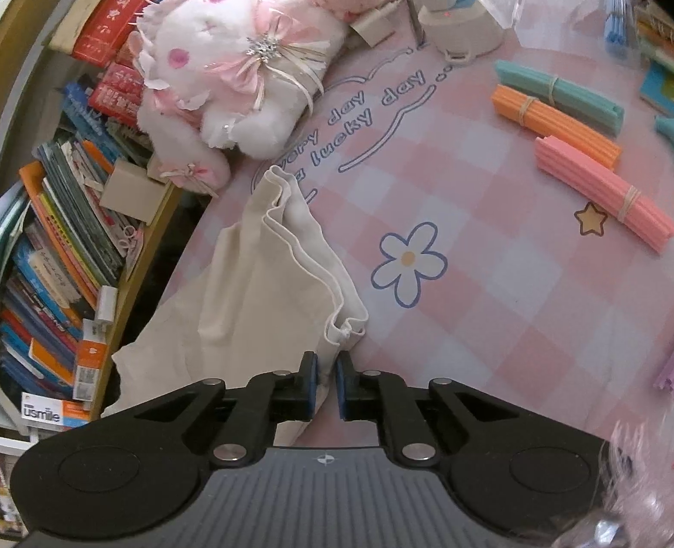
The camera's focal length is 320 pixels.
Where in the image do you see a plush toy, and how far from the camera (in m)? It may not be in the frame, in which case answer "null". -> column 230, row 76, 0.205 m
